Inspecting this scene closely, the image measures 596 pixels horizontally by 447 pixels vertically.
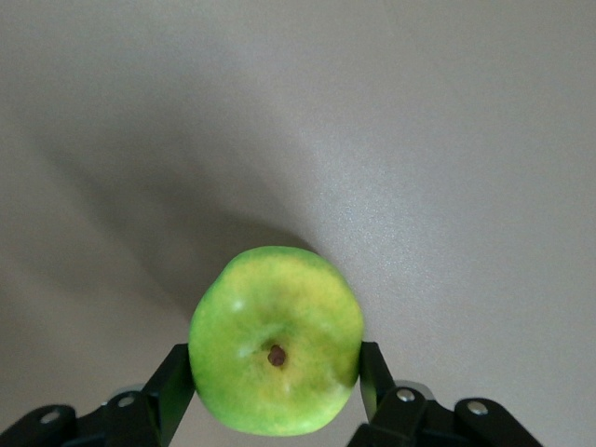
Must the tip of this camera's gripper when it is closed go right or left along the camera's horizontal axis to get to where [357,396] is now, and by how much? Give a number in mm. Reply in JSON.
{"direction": "right", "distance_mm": 43}

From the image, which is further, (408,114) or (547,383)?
(547,383)

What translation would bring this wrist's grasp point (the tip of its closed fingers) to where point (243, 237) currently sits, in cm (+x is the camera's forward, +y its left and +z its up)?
(2.8, 1.9, 5.3)

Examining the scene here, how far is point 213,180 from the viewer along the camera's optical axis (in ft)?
0.619

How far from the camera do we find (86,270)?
0.624 ft

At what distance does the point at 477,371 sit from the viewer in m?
0.207

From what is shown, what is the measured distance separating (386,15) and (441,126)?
0.064 m

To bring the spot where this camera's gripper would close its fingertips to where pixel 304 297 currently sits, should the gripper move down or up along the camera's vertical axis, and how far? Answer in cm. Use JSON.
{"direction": "up", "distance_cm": 3.3}

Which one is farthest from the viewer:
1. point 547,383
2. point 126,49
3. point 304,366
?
point 547,383

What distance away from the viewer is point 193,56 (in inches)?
7.15

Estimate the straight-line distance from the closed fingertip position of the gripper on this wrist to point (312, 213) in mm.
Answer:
74

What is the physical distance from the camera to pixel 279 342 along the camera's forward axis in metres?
0.134

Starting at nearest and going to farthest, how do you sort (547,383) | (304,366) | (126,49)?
1. (304,366)
2. (126,49)
3. (547,383)

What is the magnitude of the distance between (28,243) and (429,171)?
0.709 feet

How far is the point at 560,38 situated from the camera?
19.0 cm

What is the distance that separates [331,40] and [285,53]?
24 millimetres

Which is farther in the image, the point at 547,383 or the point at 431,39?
the point at 547,383

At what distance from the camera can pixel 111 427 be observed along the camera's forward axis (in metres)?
0.097

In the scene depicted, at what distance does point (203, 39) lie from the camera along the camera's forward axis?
18.1 cm

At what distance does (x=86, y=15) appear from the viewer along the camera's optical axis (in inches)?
6.98

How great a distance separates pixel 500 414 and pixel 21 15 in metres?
0.259

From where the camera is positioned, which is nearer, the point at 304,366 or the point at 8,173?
the point at 304,366

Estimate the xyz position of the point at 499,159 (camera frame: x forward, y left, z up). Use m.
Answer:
(0.195, -0.109, 0.036)

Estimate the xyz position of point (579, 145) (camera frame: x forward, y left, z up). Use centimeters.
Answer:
(19.6, -15.4, 4.4)

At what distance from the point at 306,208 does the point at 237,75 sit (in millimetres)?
77

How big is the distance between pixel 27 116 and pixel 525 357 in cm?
30.1

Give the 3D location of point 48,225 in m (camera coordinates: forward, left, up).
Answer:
(0.187, 0.132, 0.000)
